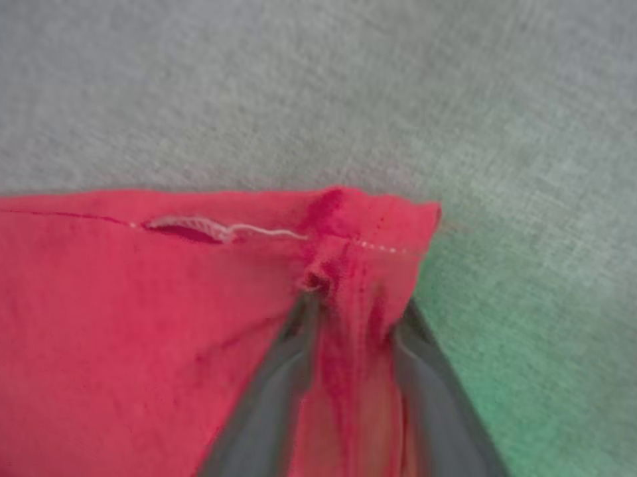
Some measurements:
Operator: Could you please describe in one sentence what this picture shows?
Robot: A piece of red cloth with a stitched hem lies on a grey surface, with the blurry dark tips of a gripper at its edge and a greenish tint on the right.
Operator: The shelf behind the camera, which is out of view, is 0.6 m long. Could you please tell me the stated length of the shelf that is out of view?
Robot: 0.6 m
Operator: distance the red garment near (87, 318) and point (131, 246)
Roughly is fine.
Robot: Estimated: 29 mm.
Operator: How far away from the viewer does the red garment near (87, 318) sit? Roughly is fine.
Robot: Roughly 106 mm.
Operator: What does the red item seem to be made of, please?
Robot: Woven or knitted fabric
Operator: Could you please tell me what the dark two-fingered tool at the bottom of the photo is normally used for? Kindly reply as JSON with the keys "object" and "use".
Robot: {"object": "gripper", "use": "grasping and holding things"}
